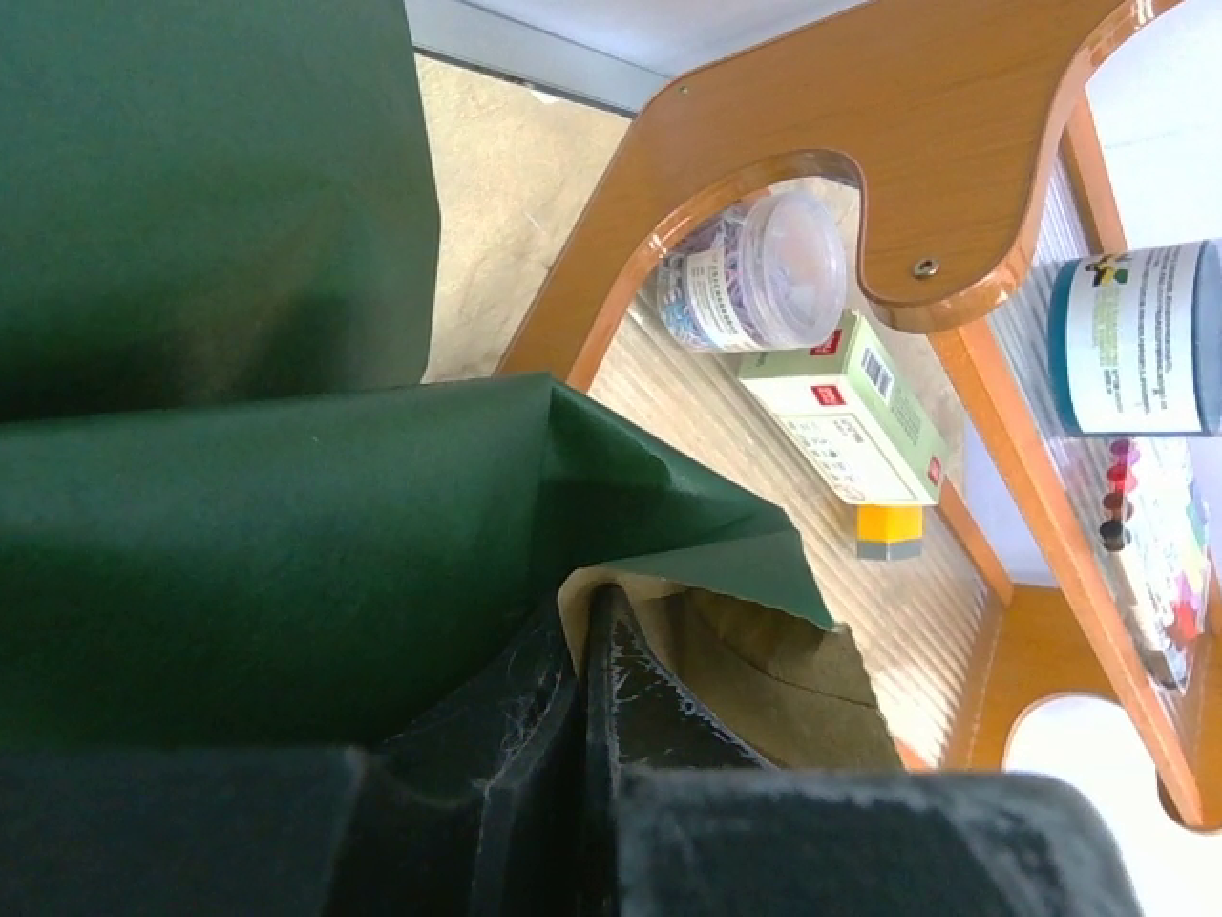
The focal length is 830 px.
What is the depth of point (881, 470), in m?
0.40
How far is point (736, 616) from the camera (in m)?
0.14
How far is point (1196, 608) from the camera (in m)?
0.40
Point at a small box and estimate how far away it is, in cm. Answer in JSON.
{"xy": [831, 392], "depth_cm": 35.2}
